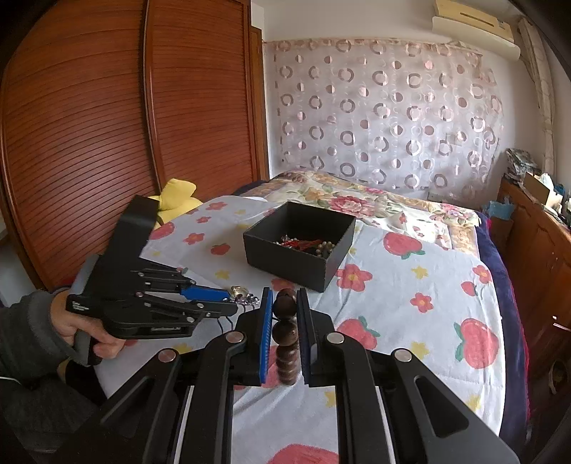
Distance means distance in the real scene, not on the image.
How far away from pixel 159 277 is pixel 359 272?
0.265m

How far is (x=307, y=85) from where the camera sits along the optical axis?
176.9 centimetres

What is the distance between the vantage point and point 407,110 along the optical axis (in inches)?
57.08

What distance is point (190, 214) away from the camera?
51.4 centimetres

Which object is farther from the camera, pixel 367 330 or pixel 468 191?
pixel 468 191

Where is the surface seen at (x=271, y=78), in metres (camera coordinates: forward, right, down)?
(1.873, -0.143, -1.724)

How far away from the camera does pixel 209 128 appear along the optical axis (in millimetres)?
1015

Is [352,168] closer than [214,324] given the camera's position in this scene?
No

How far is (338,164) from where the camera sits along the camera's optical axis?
6.771 ft

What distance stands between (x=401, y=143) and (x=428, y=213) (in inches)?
38.31

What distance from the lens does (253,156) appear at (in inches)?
54.86

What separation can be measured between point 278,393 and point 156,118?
1.035m

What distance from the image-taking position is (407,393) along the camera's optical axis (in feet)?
0.148

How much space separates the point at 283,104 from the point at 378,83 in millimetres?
995

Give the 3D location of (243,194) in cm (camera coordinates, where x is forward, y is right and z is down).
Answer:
(121.7, -23.2, -26.2)

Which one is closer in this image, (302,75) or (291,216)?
(291,216)

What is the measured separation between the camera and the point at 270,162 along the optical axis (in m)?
2.432
